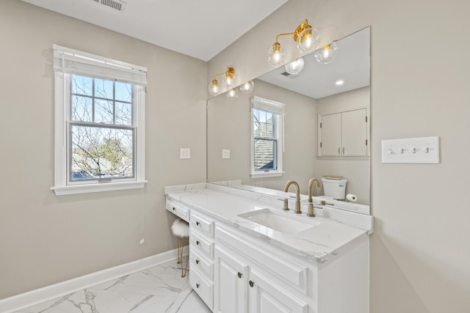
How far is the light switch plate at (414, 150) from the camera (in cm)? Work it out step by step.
Edge pixels: (381, 151), (439, 150)
Real span: about 30.4 cm
Span in the image = sqrt((439 - 381)^2 + (151 - 150)^2) = 58 px
Focal length: about 210 px
Depth = focal length * real span / span in the image = 210 * 30.4 / 58 = 110.1 cm
